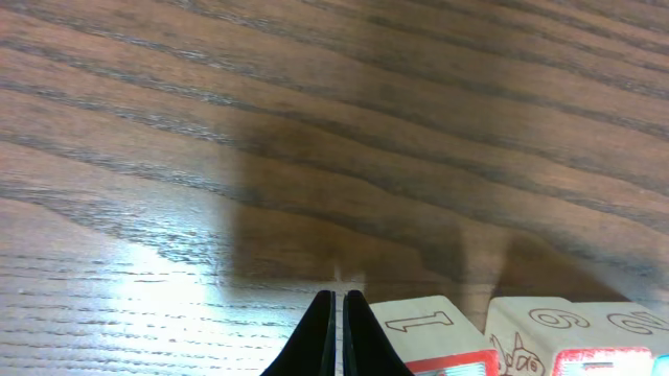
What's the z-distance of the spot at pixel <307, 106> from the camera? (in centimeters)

The depth is 9.8 cm.

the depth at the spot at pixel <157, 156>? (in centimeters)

The depth is 9.4 cm.

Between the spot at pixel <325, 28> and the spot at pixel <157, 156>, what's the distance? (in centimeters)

roughly 5.9 cm

